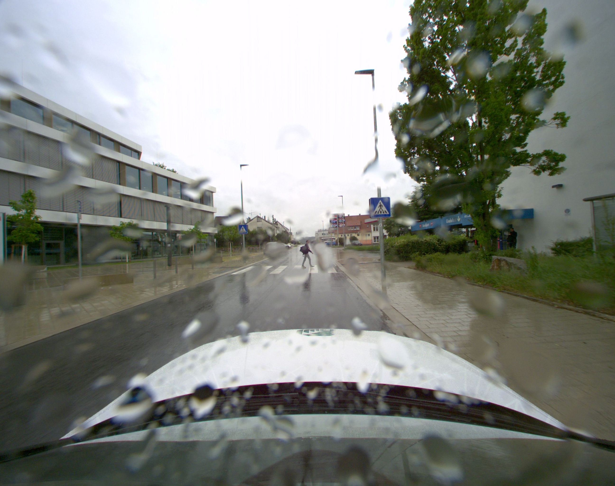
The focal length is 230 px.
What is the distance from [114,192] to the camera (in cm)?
2899

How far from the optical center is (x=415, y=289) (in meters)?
6.67

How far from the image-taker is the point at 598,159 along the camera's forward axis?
1066 cm

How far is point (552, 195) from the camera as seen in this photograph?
41.6 feet

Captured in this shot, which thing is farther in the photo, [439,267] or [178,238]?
[178,238]

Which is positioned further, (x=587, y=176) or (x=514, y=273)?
(x=587, y=176)

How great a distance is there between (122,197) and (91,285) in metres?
27.9

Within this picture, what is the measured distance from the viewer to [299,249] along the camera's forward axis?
14.1 m

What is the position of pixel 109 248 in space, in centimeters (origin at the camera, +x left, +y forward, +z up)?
(2570, 2926, -84)

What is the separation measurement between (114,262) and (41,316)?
23802mm

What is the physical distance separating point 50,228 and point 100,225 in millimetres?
4150

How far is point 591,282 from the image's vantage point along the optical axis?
4442mm

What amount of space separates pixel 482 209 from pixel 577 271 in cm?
583

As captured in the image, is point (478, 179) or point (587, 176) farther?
point (587, 176)

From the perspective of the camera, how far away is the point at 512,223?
15.3m

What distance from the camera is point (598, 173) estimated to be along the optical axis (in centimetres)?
1069

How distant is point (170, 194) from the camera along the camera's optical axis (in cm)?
3789

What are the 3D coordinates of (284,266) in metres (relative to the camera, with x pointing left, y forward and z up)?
(1.82, 15.18, -1.60)

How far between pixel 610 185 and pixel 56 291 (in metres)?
22.8

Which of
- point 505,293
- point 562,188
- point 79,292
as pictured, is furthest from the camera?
point 562,188

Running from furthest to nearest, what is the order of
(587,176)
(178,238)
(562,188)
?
(178,238)
(562,188)
(587,176)

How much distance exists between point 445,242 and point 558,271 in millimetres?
10481

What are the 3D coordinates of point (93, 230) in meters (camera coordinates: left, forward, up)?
(26.36, 27.77, 1.33)
